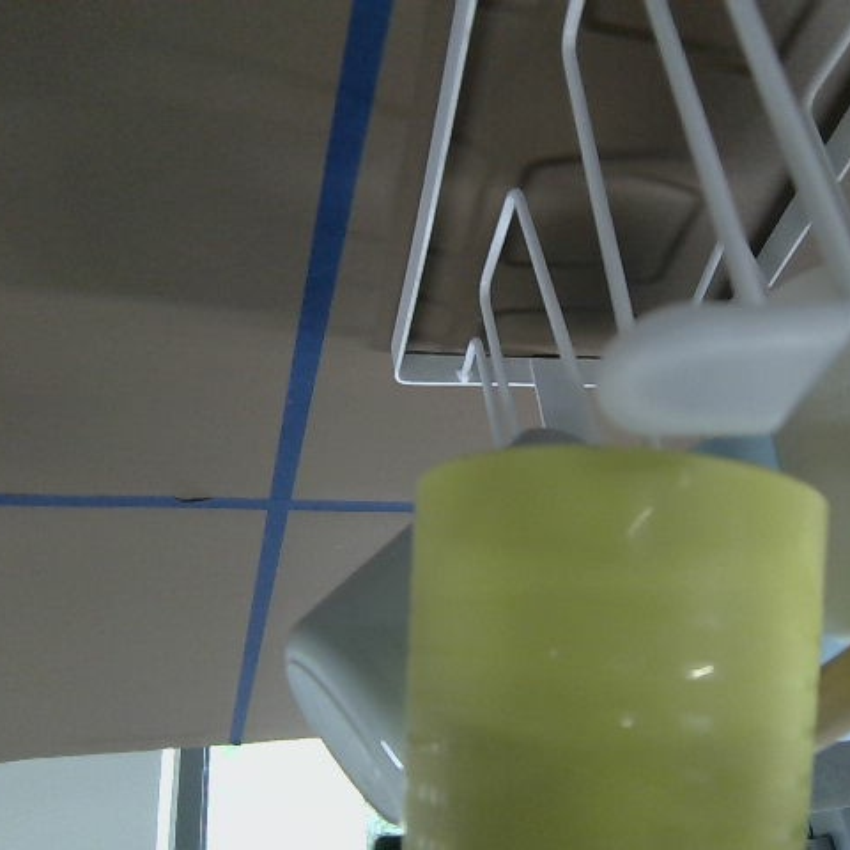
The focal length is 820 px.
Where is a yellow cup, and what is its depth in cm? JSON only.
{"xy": [615, 629], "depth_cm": 9.9}
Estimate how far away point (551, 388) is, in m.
0.322
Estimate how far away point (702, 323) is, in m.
0.078
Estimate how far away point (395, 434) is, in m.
0.357
